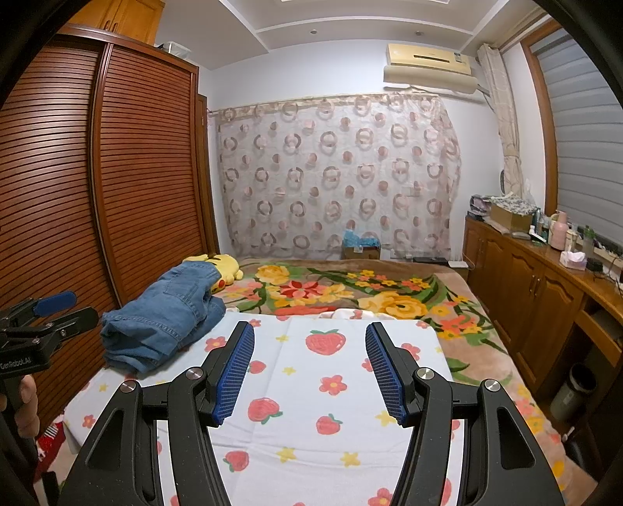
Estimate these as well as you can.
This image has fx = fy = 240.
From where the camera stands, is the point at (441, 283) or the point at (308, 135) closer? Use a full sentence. Comparing the point at (441, 283) and the point at (308, 135), the smaller distance from the camera belongs to the point at (441, 283).
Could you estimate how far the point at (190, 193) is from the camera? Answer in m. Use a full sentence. Seen from the camera, the point at (190, 193) lies at a depth of 1.14 meters.
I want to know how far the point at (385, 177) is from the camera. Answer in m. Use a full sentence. Looking through the camera, the point at (385, 177) is about 1.96 meters away.
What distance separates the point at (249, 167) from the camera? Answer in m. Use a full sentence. The distance between the lens and the point at (249, 167) is 2.08 meters.
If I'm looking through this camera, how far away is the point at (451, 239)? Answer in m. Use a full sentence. From the viewpoint of this photo, the point at (451, 239) is 2.00 meters away.
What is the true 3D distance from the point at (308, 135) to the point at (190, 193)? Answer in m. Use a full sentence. distance from the point at (308, 135) to the point at (190, 193) is roughly 1.27 meters
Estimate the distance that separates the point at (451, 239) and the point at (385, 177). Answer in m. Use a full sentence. The estimated distance from the point at (385, 177) to the point at (451, 239) is 0.87 meters.
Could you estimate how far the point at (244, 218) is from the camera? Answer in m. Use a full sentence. Measured from the camera, the point at (244, 218) is 2.27 meters away.
